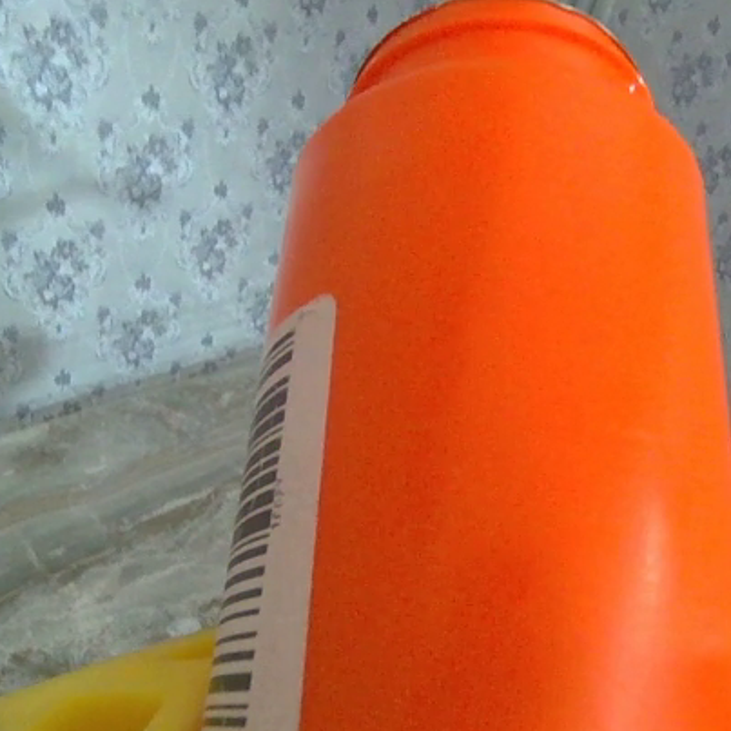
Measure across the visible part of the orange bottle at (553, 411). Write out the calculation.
Real size ≈ 4.6 cm
Opposite edges: (256, 411), (726, 411)
Size in the image = 726 - 256 = 470 px
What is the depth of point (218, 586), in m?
0.417
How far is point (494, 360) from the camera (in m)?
0.059
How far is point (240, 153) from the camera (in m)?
0.509
